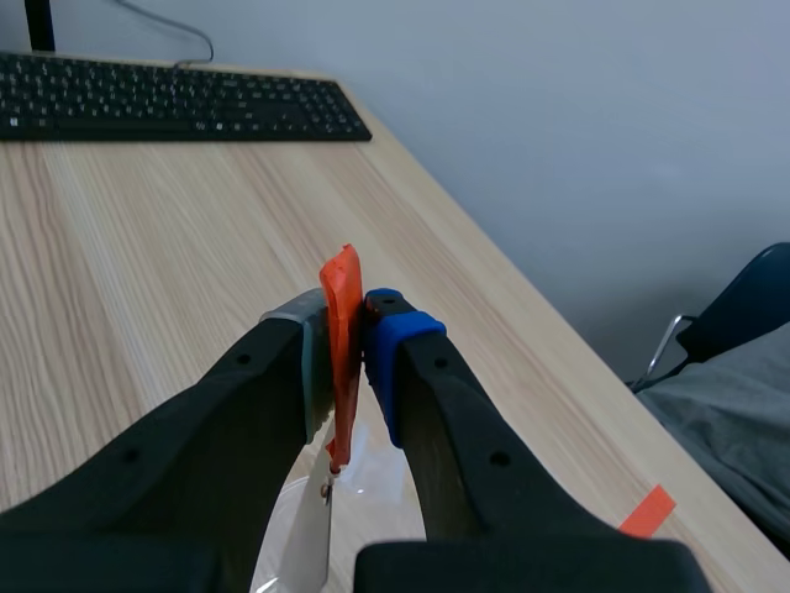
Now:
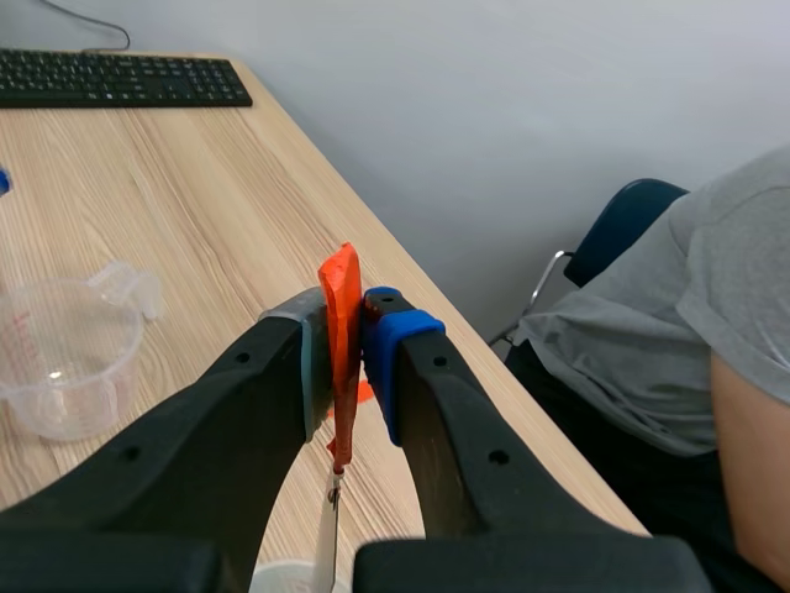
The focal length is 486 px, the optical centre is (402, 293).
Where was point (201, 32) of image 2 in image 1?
[299, 45]
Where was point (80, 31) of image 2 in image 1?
[150, 33]
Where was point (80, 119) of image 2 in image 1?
[188, 156]
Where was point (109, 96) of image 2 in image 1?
[218, 127]
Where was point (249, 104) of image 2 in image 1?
[368, 138]
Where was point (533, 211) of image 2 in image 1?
[640, 266]
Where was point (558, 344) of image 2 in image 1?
[705, 433]
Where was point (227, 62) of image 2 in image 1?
[335, 84]
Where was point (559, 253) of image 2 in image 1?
[679, 318]
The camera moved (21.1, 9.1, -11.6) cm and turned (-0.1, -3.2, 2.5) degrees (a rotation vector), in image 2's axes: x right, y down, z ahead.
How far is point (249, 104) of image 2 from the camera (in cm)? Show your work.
Match in image 1: (368, 138)
Lens distortion: small
Without the rotation = (368, 138) rotated by (0.1, 3.2, -2.5) degrees = (388, 139)
Disparity in x = 388 − 249 = 139 px
Pixels from centre = 388 − 402 = -14 px
Depth = (focal length × move right − pixels from centre × move ahead) ÷ disparity = (486 × 21.1 − (-14) × (-11.6)) ÷ 139 = (10254.6 − 162.4) ÷ 139 = 10092.2 ÷ 139 = 72.6 cm
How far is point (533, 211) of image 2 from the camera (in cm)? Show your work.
Match in image 1: (640, 266)
Lens distortion: small
Without the rotation = (640, 266) rotated by (0.1, 3.2, -2.5) degrees = (673, 253)
Disparity in x = 673 − 533 = 140 px
Pixels from centre = 673 − 402 = 271 px
Depth = (focal length × move right − pixels from centre × move ahead) ÷ disparity = (486 × 21.1 − 271 × (-11.6)) ÷ 140 = (10254.6 − (-3143.6)) ÷ 140 = 13398.2 ÷ 140 = 95.7 cm
